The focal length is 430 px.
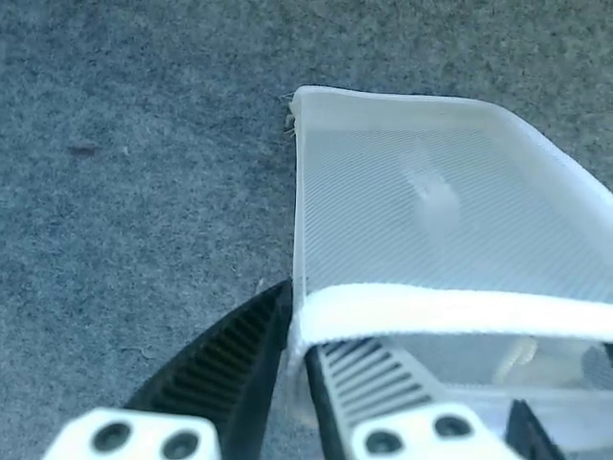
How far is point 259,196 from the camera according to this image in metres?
0.28

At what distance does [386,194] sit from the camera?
0.21 meters

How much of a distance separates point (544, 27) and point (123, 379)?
35.7 cm

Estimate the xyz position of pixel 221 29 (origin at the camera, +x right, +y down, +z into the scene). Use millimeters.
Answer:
(-53, -129, 280)

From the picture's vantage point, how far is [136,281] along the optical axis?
11.29 inches

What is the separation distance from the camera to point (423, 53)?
279 millimetres

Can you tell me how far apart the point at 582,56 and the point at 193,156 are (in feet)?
0.85

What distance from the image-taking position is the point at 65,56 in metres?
0.28

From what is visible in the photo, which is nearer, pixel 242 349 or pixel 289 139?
pixel 242 349

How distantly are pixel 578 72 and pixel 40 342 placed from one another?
0.39 meters

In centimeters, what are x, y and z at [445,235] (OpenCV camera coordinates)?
(6.3, 0.3, 19.3)

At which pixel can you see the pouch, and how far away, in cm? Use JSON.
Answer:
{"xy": [421, 212], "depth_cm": 20.3}

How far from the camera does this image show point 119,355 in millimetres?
289

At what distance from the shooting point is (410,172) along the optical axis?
22.5 cm

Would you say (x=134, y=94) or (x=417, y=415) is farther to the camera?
(x=134, y=94)

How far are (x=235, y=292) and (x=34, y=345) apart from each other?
5.48 inches

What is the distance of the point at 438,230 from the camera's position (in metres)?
0.20

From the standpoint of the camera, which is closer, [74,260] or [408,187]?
[408,187]
